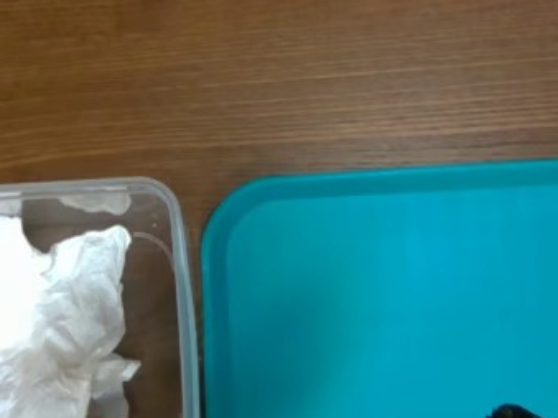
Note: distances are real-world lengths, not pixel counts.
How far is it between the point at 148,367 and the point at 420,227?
19.9 cm

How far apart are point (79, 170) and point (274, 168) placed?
5.25 inches

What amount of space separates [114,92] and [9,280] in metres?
0.145

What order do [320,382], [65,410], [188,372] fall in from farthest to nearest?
1. [320,382]
2. [65,410]
3. [188,372]

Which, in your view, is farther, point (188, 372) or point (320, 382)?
point (320, 382)

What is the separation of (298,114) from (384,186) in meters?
0.074

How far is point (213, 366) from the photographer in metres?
0.337

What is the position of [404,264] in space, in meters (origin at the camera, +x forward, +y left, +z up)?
(0.351, -0.080, -0.036)

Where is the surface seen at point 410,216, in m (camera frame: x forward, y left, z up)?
(0.354, -0.084, -0.005)

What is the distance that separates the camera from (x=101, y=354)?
1.032 ft

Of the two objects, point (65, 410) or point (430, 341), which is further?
point (430, 341)

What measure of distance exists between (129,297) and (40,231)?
76 millimetres

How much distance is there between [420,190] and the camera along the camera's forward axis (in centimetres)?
35.5

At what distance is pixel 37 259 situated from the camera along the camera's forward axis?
31.3 cm

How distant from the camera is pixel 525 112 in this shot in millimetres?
365

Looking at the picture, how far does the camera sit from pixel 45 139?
1.190 ft

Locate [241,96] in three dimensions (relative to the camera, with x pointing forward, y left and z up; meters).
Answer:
(0.366, 0.026, 0.076)

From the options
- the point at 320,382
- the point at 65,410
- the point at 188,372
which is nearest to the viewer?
the point at 188,372

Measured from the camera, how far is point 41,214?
33.2 cm

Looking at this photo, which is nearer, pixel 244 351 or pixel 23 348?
pixel 23 348

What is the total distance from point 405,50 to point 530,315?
0.621 feet

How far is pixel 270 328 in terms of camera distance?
1.134ft

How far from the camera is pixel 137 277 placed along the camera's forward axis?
350mm
